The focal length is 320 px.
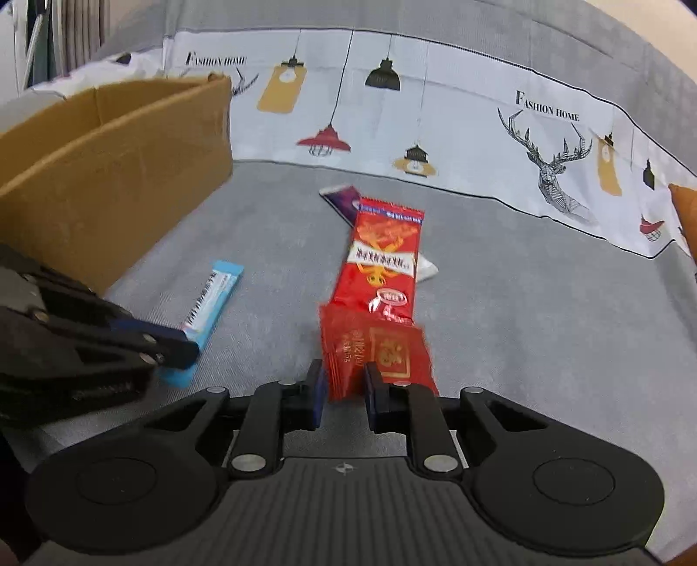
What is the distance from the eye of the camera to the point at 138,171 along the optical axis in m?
0.223

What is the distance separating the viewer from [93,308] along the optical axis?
13.4 cm

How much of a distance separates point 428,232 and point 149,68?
629mm

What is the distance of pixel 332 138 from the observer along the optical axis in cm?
44.4

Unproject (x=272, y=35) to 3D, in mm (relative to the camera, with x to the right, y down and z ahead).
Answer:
(-137, -472, 446)

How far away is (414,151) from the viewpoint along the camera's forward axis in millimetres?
437

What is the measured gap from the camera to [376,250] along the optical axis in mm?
266

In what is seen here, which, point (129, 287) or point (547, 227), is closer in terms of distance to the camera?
point (129, 287)

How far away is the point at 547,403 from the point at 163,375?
25.9 centimetres

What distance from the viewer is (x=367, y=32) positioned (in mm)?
432

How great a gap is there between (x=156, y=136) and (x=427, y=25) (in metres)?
0.490

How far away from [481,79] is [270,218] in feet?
1.435

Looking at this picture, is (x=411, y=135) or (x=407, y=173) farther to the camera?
(x=411, y=135)

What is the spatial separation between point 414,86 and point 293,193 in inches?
11.73

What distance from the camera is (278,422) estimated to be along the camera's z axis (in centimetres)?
7.5

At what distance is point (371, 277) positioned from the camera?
248 millimetres

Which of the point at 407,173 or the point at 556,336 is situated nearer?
the point at 556,336

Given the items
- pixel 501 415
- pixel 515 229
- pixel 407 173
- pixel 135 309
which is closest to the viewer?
pixel 501 415

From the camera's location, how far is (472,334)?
9.01 inches

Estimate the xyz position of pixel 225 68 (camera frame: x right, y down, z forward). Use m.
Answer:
(-0.223, -0.414, 0.465)

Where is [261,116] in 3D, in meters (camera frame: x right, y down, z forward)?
(-0.138, -0.284, 0.457)

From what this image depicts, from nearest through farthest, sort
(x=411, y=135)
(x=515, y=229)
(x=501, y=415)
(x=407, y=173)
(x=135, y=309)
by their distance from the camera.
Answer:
(x=501, y=415) < (x=135, y=309) < (x=515, y=229) < (x=407, y=173) < (x=411, y=135)

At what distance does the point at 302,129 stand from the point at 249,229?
0.247 meters
